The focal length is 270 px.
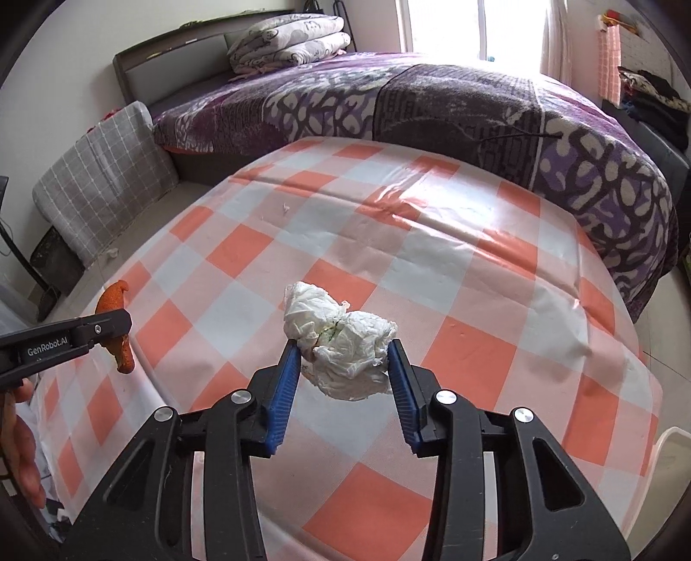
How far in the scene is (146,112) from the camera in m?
0.75

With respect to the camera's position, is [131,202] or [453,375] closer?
[453,375]

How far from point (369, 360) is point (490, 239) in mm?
164

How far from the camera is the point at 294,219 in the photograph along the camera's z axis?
254 mm

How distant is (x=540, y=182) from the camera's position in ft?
0.89

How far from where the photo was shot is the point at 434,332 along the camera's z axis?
0.17 meters

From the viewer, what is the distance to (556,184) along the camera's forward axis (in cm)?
25.5

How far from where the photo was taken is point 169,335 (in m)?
0.19

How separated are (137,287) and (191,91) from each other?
1613 mm

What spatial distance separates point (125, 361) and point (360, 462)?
0.555 feet

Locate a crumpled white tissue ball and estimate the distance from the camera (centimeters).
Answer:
(341, 337), 10.9 centimeters

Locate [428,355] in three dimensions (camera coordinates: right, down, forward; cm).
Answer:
(5.3, 4.7, 15.9)

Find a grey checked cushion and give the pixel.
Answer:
[104,181]

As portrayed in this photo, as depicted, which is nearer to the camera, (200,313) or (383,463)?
(383,463)

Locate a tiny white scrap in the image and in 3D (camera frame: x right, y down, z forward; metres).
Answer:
(285, 209), at (-0.062, -0.075, 0.265)

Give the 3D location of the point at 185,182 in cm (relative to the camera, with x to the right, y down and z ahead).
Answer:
(-76.7, -47.7, 104.5)

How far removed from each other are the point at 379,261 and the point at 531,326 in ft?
0.42

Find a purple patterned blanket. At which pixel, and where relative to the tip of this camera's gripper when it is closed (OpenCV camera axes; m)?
[432, 99], offset (0.126, -0.304, 0.180)

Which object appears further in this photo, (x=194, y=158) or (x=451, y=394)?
(x=194, y=158)

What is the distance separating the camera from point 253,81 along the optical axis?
86.1cm

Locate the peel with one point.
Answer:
(112,299)

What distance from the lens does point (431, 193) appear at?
0.25 m
